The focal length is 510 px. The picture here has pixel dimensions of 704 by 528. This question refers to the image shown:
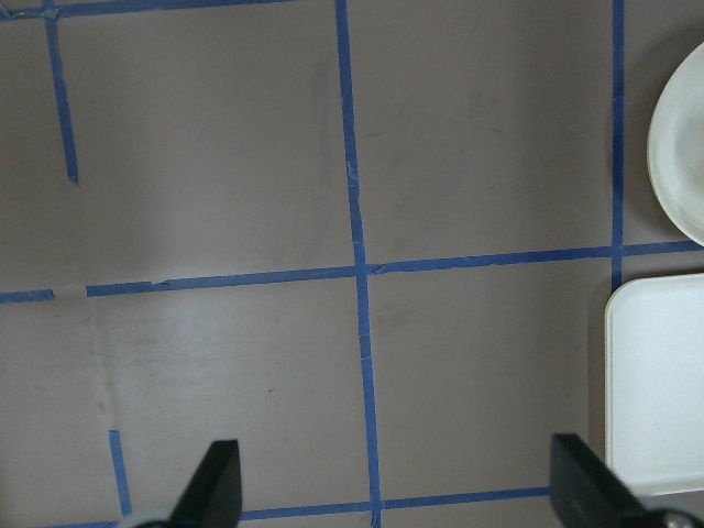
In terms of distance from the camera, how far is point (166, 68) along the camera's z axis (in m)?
0.43

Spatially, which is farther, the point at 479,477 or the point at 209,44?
the point at 479,477

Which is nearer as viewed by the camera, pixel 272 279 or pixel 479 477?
pixel 272 279

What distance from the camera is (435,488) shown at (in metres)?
0.51

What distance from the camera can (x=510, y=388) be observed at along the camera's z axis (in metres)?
0.49

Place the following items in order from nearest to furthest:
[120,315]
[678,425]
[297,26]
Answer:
1. [297,26]
2. [120,315]
3. [678,425]

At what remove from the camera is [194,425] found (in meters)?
0.49

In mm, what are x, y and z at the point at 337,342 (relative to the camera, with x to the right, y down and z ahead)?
(-16, 74, 479)

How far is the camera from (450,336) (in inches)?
18.97

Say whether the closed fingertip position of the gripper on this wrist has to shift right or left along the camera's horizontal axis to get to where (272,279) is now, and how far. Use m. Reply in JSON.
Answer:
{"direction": "left", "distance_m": 0.087}

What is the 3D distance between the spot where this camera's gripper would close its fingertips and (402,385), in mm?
336

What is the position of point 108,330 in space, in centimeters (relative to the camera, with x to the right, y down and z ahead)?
(-22.6, 6.1, 47.0)

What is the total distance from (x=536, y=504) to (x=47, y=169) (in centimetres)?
56.0

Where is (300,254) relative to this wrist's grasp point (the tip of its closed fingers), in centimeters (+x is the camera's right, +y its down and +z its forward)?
(-6.0, -6.6, 30.4)

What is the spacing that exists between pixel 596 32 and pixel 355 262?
287 mm

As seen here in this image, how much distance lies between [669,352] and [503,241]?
19.8 centimetres

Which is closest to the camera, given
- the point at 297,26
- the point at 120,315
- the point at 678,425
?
the point at 297,26

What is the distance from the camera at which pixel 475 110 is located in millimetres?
446

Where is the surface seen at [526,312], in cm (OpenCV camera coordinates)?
(16.1, 4.6, 48.0)

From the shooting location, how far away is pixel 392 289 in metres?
0.47

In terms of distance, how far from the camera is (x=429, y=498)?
0.51 metres

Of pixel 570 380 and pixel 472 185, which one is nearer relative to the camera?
pixel 472 185

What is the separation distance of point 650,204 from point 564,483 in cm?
41.0

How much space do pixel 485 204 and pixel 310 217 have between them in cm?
15.8

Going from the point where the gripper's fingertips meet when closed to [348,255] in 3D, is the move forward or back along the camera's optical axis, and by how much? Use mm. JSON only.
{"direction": "forward", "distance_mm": 305}

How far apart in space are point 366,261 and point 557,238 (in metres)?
0.17

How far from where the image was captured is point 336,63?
17.15 inches
